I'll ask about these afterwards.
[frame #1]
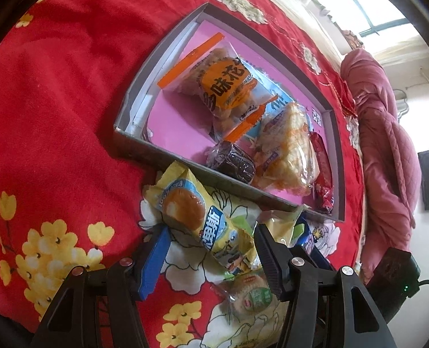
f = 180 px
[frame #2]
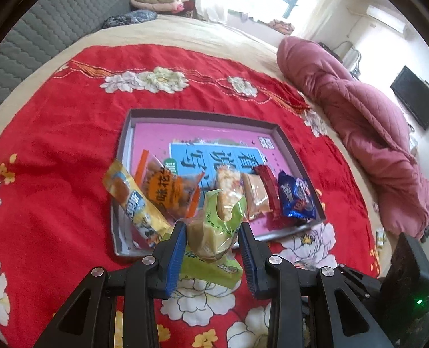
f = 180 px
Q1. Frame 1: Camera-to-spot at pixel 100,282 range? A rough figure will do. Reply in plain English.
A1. The spot at pixel 100,282 appears at a camera distance of 6 centimetres.

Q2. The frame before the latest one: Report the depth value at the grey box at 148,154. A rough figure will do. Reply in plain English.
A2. The distance between the lens and the grey box at 148,154 is 9 centimetres.

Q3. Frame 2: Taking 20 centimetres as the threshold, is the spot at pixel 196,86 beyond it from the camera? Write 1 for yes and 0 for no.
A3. 1

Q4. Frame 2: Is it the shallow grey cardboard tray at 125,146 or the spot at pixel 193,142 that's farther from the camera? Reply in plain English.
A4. Of the shallow grey cardboard tray at 125,146 and the spot at pixel 193,142, the camera is farther from the spot at pixel 193,142.

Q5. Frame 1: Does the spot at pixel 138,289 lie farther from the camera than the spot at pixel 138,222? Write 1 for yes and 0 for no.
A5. 0

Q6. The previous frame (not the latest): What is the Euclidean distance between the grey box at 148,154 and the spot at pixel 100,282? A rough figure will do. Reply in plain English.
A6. The grey box at 148,154 and the spot at pixel 100,282 sit about 7 centimetres from each other.

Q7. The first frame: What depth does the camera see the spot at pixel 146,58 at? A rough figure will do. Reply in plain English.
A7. The picture puts the spot at pixel 146,58 at a depth of 12 centimetres.

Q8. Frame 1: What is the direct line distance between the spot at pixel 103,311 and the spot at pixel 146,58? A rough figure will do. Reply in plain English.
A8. The estimated distance from the spot at pixel 146,58 to the spot at pixel 103,311 is 19 centimetres.

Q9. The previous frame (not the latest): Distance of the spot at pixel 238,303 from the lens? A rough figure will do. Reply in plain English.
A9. The estimated depth of the spot at pixel 238,303 from the camera is 11 centimetres.

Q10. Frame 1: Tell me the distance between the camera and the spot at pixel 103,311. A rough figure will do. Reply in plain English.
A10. Seen from the camera, the spot at pixel 103,311 lies at a depth of 7 centimetres.

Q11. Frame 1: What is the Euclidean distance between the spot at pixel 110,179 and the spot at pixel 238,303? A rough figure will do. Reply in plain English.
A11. Measured point to point, the spot at pixel 110,179 and the spot at pixel 238,303 are 13 centimetres apart.

